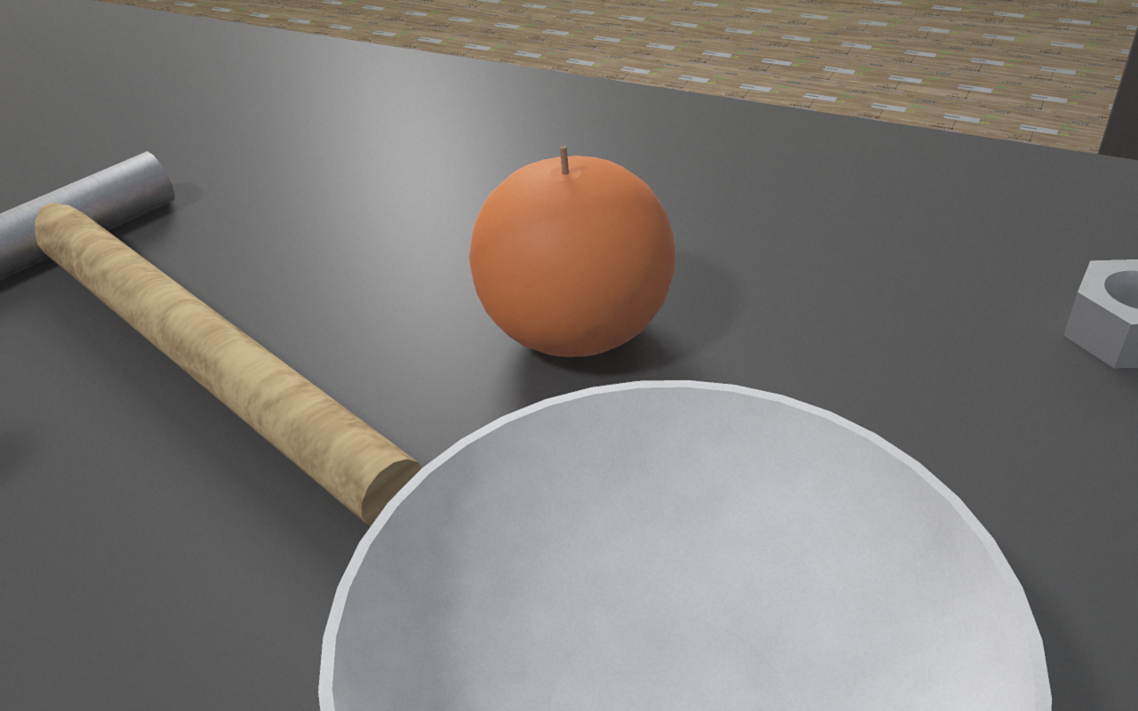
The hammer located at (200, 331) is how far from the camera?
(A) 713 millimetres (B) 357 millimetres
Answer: B
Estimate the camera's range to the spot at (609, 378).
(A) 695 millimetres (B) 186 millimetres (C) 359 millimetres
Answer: C
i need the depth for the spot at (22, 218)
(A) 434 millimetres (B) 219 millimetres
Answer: A
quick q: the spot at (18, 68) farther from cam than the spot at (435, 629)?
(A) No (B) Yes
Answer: B
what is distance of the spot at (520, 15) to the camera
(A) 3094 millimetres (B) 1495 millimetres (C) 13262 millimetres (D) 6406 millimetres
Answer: A
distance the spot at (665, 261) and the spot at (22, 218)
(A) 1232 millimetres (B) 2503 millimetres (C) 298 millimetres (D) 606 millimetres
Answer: C
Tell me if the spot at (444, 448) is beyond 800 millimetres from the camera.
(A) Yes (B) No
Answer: B
